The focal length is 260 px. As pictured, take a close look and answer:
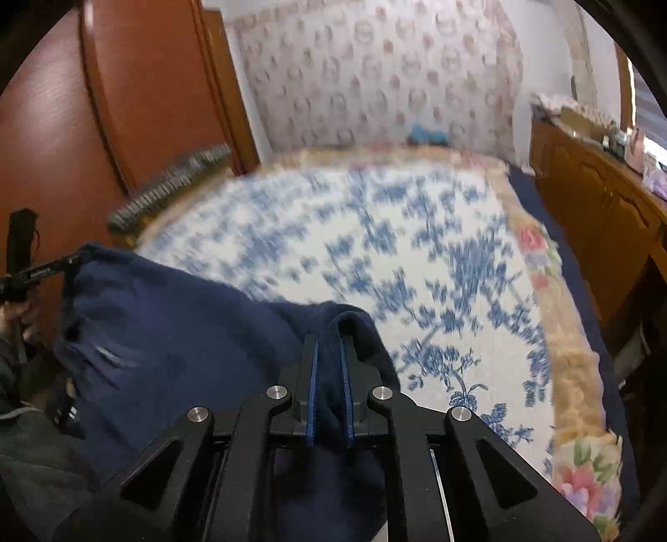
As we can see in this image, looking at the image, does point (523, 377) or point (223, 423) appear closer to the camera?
point (223, 423)

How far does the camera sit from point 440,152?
1.172 meters

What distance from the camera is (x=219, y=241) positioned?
323 millimetres

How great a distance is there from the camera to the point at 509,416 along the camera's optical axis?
0.109m

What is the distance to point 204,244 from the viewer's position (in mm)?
329

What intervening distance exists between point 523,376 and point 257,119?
8.362 feet

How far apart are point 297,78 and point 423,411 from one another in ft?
7.608

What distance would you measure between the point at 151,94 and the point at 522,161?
2483 mm

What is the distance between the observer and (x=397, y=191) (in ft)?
1.087

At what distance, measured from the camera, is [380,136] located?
1834 mm

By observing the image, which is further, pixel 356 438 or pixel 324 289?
pixel 324 289

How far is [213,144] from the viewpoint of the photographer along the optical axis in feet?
3.743

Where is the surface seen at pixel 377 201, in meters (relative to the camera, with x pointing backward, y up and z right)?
(-0.320, 0.097, 0.066)

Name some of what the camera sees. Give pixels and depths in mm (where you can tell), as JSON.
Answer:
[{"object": "navy garment", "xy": [187, 333]}, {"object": "wooden cabinet", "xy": [604, 217]}, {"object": "wooden wardrobe", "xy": [104, 124]}, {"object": "bed", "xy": [375, 249], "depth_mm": 247}]

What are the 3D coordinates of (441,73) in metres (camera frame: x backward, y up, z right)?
(-1.300, 1.495, 0.843)

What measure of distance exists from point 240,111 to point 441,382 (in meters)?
2.466

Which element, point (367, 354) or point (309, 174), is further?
point (309, 174)

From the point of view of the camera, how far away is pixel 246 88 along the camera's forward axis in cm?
178.2
